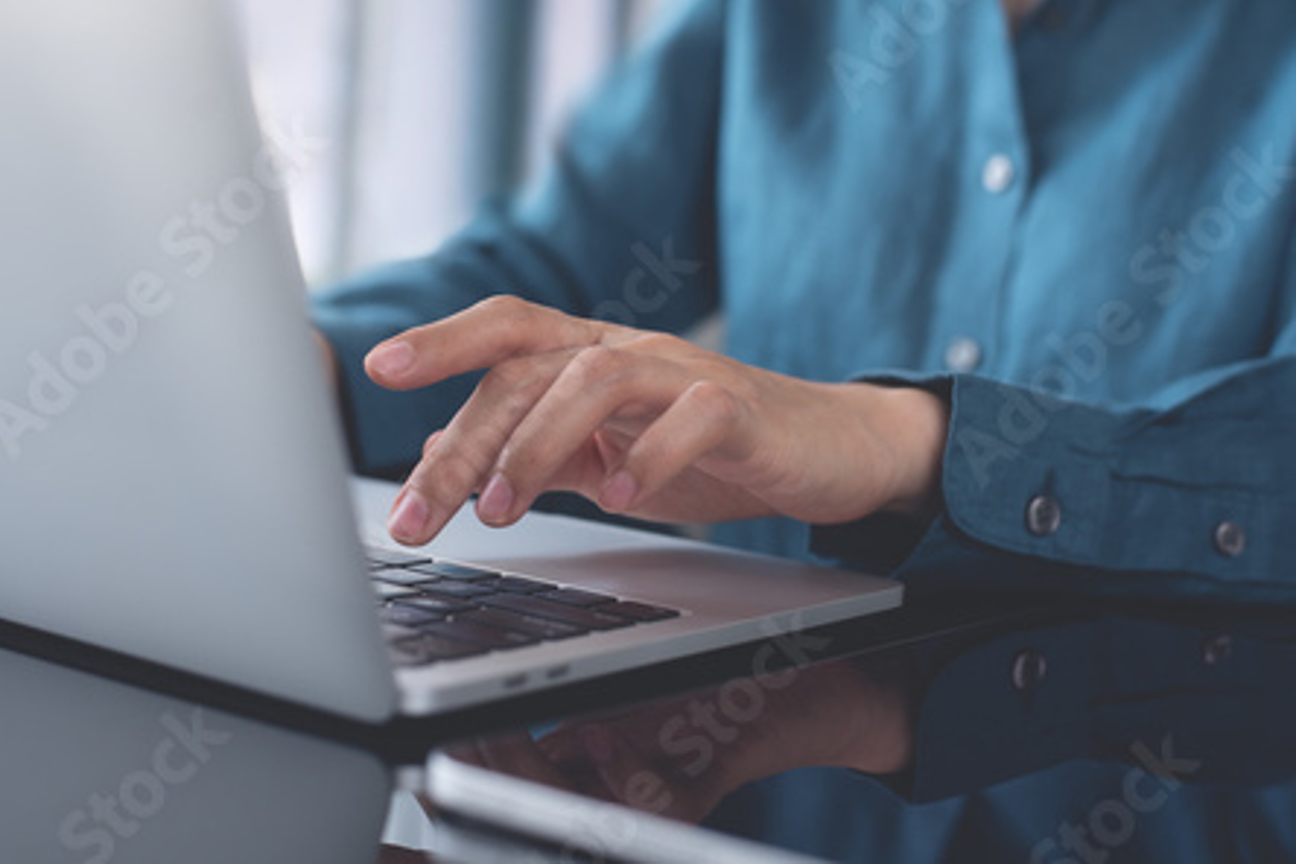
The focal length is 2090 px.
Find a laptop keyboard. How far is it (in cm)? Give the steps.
Location: (486, 608)
Edge pixels: (380, 602), (675, 614)
Span in pixels = √((675 − 380)² + (614 − 602)²) = 295 px
Actual span ≈ 8.5 cm
Depth = focal length × actual span ÷ span in pixels = 2090 × 8.5 ÷ 295 = 60.2 cm
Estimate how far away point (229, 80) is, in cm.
48.4
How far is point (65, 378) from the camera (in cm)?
52.9
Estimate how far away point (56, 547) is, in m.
0.55
